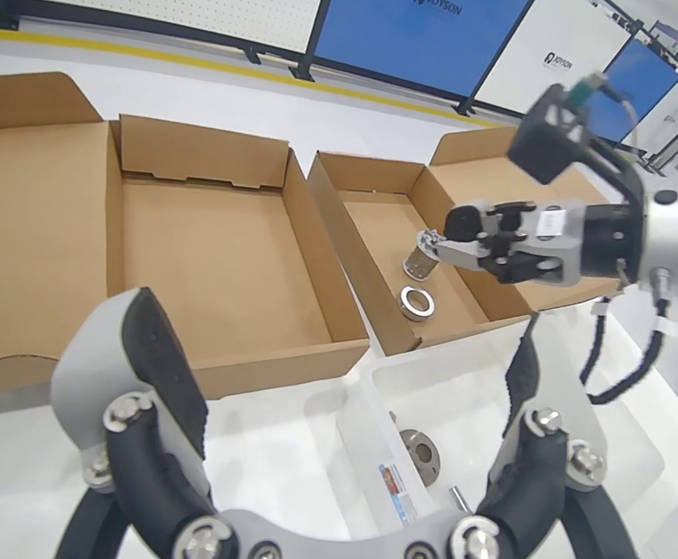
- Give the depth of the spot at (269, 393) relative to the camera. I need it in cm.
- About 35.8 cm.
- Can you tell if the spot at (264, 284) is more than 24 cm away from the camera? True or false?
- True.
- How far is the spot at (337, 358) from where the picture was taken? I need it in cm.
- About 35.5 cm.
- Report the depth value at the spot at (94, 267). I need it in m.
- About 0.298 m.
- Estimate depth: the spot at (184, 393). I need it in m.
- About 0.103 m.
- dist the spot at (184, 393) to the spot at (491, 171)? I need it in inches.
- About 26.3 in.
